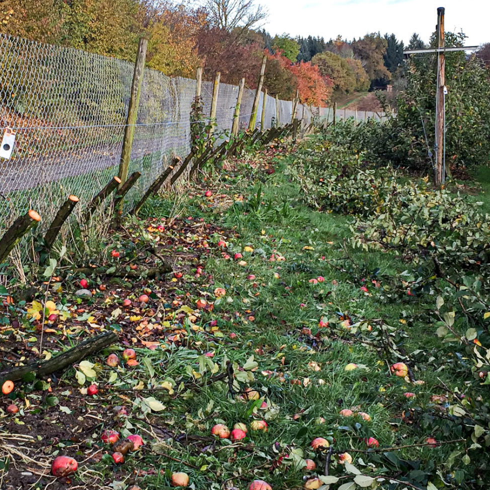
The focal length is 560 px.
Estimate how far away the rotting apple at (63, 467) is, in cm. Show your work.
Endpoints: (51, 466), (78, 466)
Actual span ~ 10.4 cm
Span in the image = 78 - 51 = 27 px
Distance = focal length * actual span / span in the image = 560 * 10.4 / 27 = 215.7 cm
